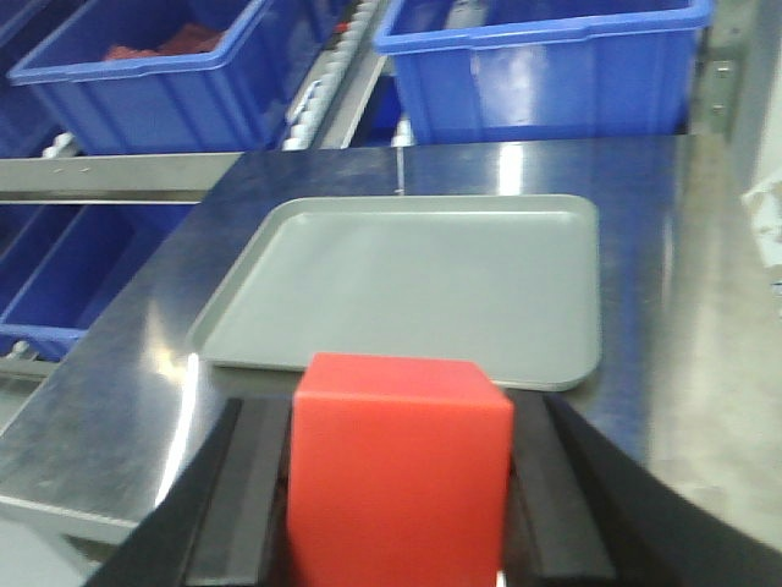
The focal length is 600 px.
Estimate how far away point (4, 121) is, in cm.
102.8
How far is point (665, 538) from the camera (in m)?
0.070
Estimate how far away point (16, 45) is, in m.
1.063
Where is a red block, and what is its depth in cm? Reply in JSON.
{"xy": [397, 454], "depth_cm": 9.4}
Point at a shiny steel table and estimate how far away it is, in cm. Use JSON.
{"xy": [136, 368], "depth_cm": 55.0}
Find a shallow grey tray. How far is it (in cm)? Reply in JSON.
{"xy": [403, 281], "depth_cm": 56.0}
